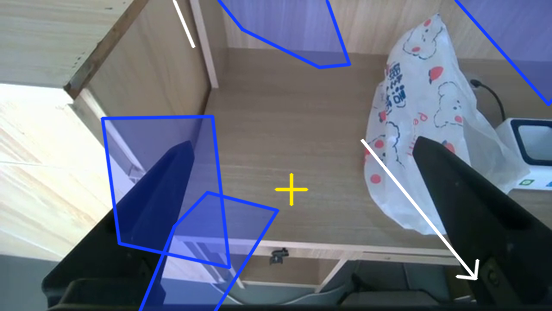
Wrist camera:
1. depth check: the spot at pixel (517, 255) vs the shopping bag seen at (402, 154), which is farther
the shopping bag seen at (402, 154)
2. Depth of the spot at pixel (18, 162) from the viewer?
14.8 inches
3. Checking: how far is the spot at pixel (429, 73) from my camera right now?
17.5 inches
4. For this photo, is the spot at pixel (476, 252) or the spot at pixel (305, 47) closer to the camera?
the spot at pixel (476, 252)
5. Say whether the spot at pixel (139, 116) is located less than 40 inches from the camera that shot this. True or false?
true
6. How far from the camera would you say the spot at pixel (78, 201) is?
18.7 inches
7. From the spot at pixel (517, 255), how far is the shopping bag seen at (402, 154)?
15.6 inches
